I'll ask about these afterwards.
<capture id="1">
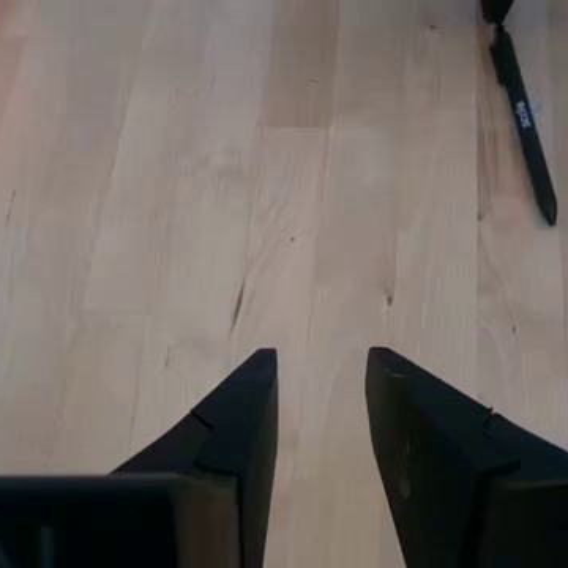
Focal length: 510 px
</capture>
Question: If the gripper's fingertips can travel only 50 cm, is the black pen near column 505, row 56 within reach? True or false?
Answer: True.

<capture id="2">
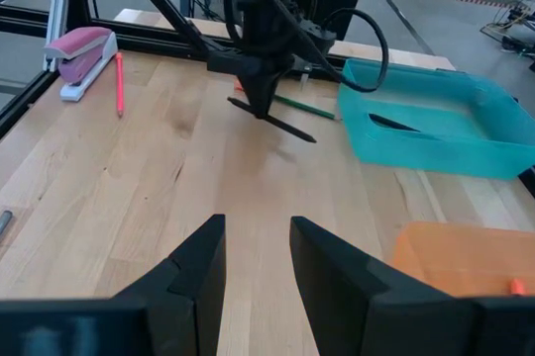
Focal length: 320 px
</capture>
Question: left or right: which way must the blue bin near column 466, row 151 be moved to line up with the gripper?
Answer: Left.

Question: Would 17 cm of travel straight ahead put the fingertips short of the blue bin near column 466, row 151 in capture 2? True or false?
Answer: True.

